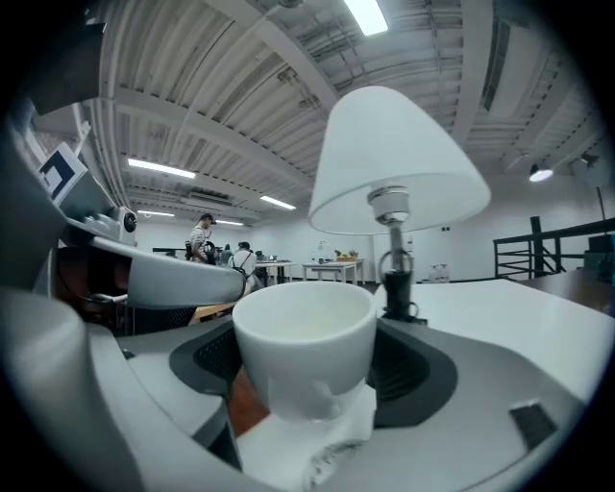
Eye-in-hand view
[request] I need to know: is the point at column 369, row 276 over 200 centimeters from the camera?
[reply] yes
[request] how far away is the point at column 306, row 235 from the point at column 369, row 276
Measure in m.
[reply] 2.254
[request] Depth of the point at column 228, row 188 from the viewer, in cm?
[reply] 328.9
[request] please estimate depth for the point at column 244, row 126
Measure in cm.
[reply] 174.3
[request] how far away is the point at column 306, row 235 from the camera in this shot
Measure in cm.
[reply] 460.7
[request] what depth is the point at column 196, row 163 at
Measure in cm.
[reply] 234.7
